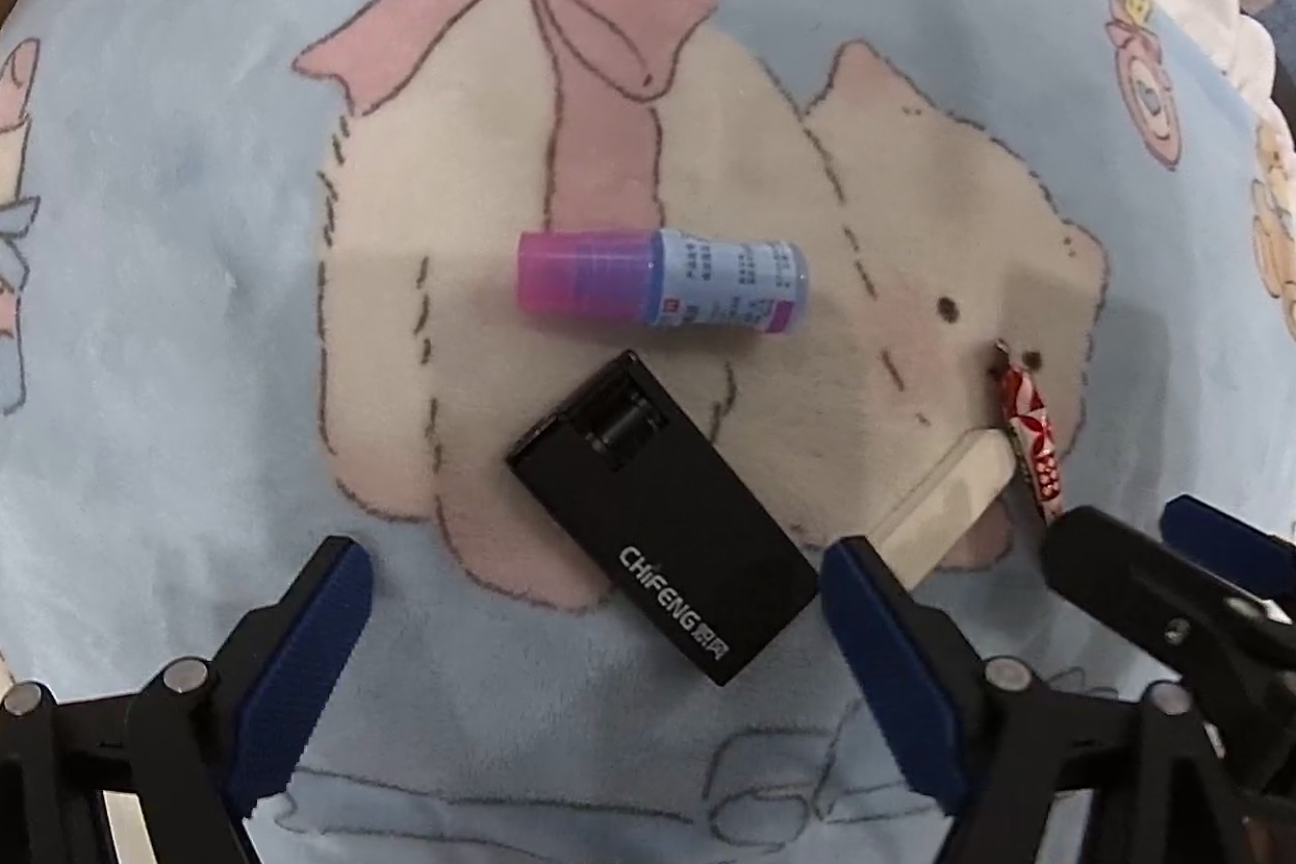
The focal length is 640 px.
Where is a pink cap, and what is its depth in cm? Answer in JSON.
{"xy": [586, 277], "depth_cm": 11.7}
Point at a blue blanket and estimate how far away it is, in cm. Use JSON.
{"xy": [94, 263], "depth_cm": 10.8}
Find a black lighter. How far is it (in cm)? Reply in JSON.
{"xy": [664, 518], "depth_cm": 12.0}
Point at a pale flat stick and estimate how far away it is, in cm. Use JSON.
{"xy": [945, 503], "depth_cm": 13.2}
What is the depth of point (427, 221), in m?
0.12
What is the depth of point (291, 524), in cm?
11.5
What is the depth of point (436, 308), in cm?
12.4
